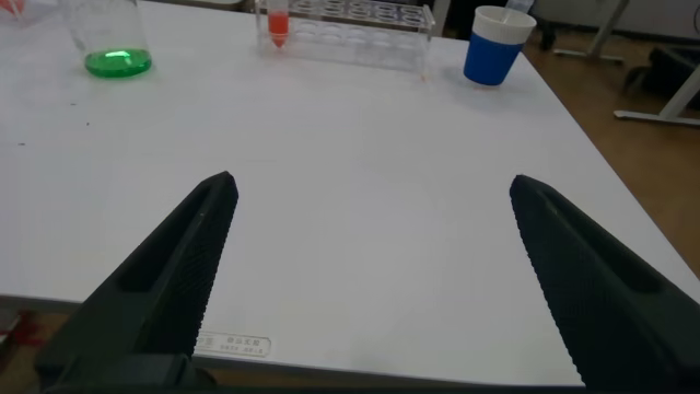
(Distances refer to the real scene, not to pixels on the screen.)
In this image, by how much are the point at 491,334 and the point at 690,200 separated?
194.5cm

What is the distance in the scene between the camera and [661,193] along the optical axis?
5.171ft

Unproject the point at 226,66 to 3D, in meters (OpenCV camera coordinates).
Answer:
(-0.162, -0.181, 0.475)

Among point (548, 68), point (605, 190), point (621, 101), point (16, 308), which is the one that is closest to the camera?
point (16, 308)

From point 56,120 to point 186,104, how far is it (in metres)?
0.124

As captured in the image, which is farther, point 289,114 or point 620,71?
point 620,71

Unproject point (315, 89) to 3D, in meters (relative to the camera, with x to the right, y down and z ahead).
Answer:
(-0.040, -0.142, 0.452)

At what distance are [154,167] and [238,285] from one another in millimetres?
153

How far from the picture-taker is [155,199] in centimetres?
29.3

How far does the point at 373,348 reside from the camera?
0.224m

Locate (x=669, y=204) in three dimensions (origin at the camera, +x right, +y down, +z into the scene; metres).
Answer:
(1.399, 0.014, 1.523)

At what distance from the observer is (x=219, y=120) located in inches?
15.12

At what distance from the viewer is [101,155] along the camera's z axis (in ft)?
1.065

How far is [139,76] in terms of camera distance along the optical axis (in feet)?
1.427

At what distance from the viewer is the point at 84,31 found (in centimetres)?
38.3

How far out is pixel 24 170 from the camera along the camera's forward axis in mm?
302

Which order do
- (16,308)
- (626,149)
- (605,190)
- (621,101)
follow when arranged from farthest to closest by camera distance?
(621,101) > (626,149) > (605,190) > (16,308)

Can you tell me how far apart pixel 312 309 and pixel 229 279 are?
6.2cm

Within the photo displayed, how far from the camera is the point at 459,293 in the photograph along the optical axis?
0.259 metres

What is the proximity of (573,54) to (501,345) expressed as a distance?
318.5 cm

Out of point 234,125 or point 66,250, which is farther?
point 234,125

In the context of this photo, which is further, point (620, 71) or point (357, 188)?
point (620, 71)

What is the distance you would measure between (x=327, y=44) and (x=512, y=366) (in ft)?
1.494
